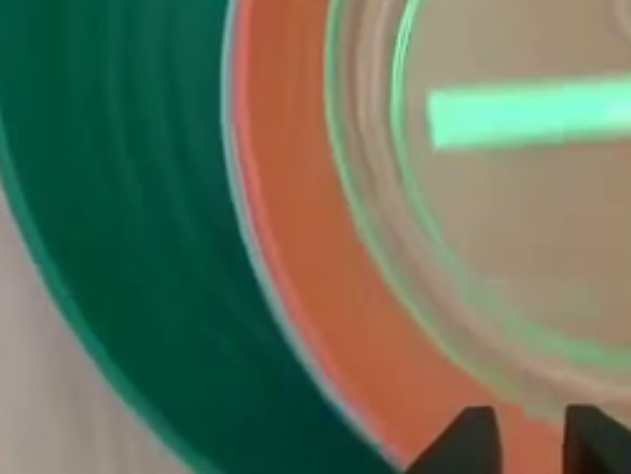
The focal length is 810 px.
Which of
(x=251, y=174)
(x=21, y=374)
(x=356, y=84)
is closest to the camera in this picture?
(x=251, y=174)

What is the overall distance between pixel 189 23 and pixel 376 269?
0.251 ft

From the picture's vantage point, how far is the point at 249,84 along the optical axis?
15.8 cm

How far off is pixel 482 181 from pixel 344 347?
5.8cm

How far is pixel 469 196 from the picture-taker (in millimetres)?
187

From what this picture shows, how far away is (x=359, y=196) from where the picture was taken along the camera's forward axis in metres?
0.170

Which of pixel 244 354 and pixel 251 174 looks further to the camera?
pixel 244 354

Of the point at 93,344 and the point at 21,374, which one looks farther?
the point at 21,374

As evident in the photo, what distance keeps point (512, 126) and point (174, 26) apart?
82 mm

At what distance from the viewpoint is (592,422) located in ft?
0.306

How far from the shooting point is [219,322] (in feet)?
0.617

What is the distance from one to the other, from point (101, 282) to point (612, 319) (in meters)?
0.115

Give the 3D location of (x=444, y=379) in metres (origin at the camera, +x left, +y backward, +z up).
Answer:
(-0.027, -0.163, -0.029)

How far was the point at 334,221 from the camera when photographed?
0.536 feet

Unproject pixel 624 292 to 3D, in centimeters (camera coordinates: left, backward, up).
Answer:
(-7.6, -19.0, -1.3)

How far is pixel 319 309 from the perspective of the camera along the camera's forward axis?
0.512 feet

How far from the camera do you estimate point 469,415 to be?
9.9 cm
